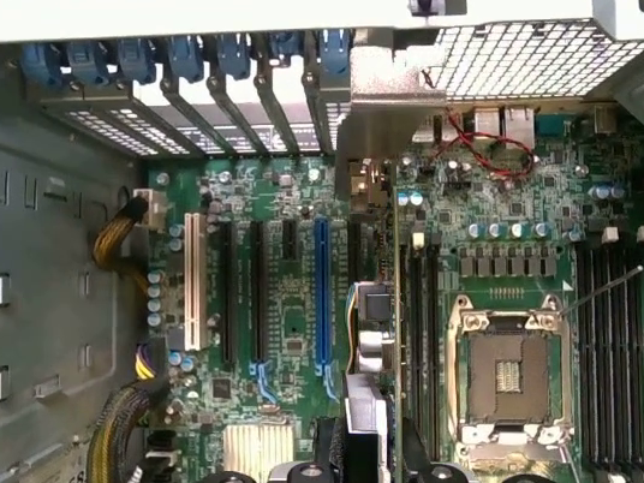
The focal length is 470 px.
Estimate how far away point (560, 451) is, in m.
0.29
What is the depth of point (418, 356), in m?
0.30
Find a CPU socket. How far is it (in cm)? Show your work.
Pixel: (508, 376)
Edge pixels: (510, 311), (510, 453)
Apparent size = 453 - 311 = 142 px
Real size ≈ 8.7 cm
Distance from the camera = focal length × real size / apparent size = 470 × 8.7 / 142 = 28.8 cm
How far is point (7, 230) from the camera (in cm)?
19.8
